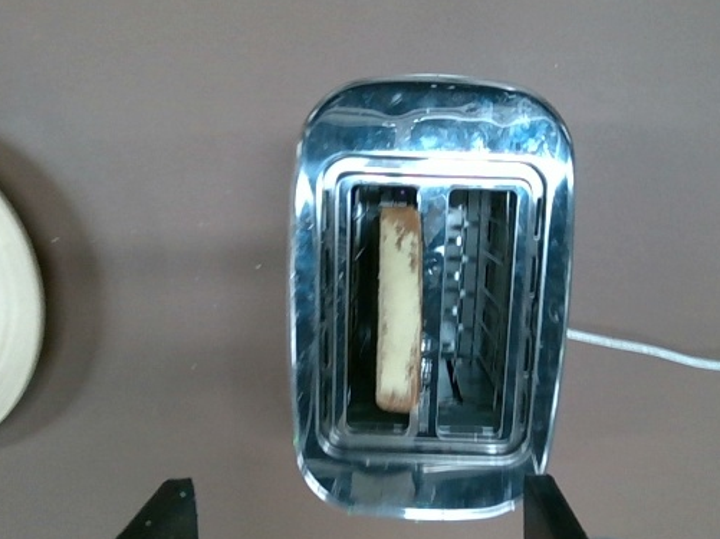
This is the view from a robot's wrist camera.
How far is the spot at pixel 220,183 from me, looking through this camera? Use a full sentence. The z-distance from the camera to the spot at pixel 220,183 is 0.479 m.
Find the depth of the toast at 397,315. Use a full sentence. Seen from the camera, the toast at 397,315 lies at a depth of 0.264 m.
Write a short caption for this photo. Bread in a chrome toaster, from above
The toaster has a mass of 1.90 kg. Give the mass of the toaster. The toaster has a mass of 1.90 kg.
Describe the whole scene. A shiny silver two-slot toaster is seen from above on a brownish-grey surface, with a slice of bread in its left slot and a pale cord running off to the right. Part of a round, pale object shows at the left edge. Two dark gripper fingers reach in from the bottom of the view.
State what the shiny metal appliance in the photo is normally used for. It is normally used for browning slices of bread with heat.
